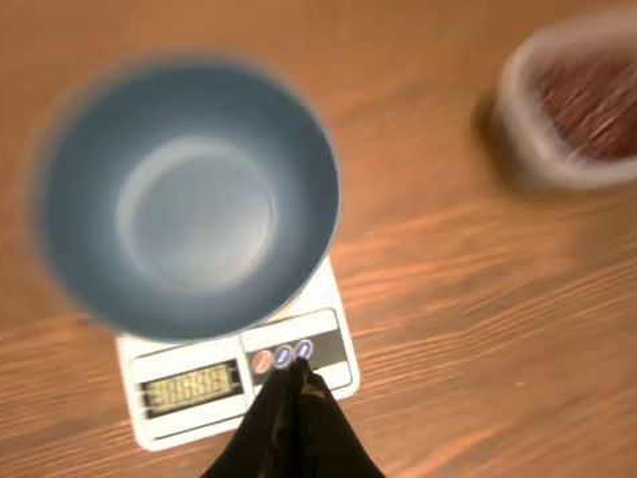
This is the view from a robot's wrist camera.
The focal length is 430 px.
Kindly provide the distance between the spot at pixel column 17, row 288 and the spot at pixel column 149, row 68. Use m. about 0.191 metres
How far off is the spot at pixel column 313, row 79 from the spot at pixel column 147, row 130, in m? about 0.160 metres
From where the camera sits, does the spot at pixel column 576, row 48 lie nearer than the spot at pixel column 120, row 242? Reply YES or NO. NO
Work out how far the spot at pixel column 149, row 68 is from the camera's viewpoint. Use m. about 0.248 metres
